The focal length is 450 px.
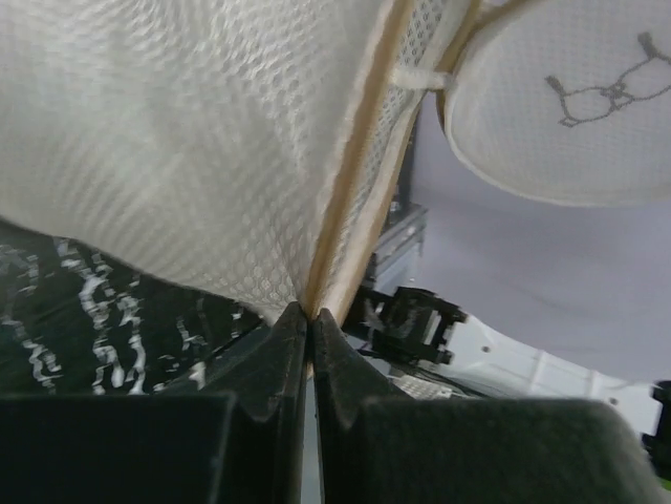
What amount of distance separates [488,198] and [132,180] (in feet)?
2.103

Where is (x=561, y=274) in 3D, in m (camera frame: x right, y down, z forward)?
(0.339, 0.034, 0.692)

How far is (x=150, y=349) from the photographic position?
317 millimetres

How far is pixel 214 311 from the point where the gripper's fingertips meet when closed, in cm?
24.0

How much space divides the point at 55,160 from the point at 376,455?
0.528 ft

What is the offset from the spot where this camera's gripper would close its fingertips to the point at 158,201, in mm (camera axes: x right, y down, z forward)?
(-48, -36, -6)

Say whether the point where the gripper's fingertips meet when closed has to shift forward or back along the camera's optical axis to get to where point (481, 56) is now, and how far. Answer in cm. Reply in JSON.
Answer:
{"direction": "forward", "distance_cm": 3.6}

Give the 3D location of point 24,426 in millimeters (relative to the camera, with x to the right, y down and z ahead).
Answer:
(-22, 12, 31)

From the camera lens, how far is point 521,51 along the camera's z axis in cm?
18.7

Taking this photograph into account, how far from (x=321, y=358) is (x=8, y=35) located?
14.8cm

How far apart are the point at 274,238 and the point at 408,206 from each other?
0.605m

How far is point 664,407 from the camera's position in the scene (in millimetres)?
423

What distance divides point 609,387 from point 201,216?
45.1 cm

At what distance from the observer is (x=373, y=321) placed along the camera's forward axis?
1.666ft

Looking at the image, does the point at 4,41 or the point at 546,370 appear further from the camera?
the point at 546,370

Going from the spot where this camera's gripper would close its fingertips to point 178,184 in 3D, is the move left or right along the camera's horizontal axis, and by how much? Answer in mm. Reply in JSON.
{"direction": "left", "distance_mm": 40}

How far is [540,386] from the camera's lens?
0.450 meters

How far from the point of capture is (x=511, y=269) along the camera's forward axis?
0.733 meters

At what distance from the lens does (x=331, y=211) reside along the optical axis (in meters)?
0.123

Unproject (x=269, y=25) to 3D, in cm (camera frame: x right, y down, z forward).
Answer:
(-1.8, -6.3, 12.5)

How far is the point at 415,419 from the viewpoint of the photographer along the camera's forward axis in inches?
1.29

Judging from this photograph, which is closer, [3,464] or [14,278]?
[3,464]

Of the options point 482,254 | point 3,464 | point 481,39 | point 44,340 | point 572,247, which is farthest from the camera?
point 482,254

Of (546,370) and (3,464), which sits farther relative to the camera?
(546,370)

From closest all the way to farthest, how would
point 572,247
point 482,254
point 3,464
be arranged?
point 3,464 < point 572,247 < point 482,254

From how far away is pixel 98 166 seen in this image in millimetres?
146
